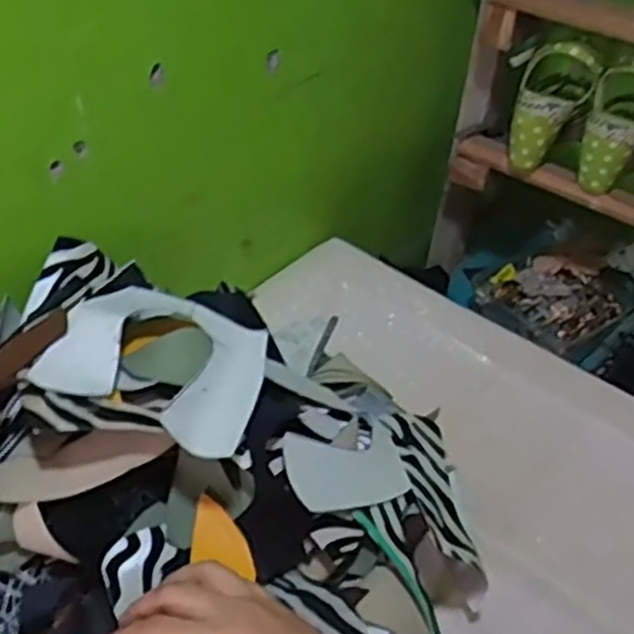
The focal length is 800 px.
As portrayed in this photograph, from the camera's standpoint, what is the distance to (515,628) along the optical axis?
25.08 inches

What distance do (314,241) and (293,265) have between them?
79mm

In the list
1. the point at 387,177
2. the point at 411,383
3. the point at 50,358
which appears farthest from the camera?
the point at 387,177

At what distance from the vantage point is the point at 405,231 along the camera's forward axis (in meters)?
1.18

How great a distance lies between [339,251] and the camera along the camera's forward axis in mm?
951

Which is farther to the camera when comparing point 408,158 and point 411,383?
point 408,158

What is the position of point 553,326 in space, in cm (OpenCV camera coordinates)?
(29.3, 1.1, 102.4)

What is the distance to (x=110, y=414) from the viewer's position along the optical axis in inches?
18.88

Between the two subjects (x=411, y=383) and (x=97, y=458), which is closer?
(x=97, y=458)

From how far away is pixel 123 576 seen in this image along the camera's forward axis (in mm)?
477

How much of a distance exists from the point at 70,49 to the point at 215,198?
24.4cm

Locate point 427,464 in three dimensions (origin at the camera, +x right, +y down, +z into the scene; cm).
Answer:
(8.2, 11.0, 60.7)

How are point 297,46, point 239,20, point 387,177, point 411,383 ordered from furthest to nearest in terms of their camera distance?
1. point 387,177
2. point 411,383
3. point 297,46
4. point 239,20

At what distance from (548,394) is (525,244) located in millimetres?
534

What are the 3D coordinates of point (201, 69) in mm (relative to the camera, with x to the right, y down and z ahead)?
(-100, -214, 680)

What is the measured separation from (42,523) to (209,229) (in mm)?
384

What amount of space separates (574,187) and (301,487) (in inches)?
23.03

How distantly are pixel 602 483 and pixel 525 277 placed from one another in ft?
1.26

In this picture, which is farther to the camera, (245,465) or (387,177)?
(387,177)

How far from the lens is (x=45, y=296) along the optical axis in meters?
0.62

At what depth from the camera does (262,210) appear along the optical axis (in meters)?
0.87

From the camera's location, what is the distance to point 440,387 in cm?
84.4

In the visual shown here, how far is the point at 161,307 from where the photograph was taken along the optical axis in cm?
56.2
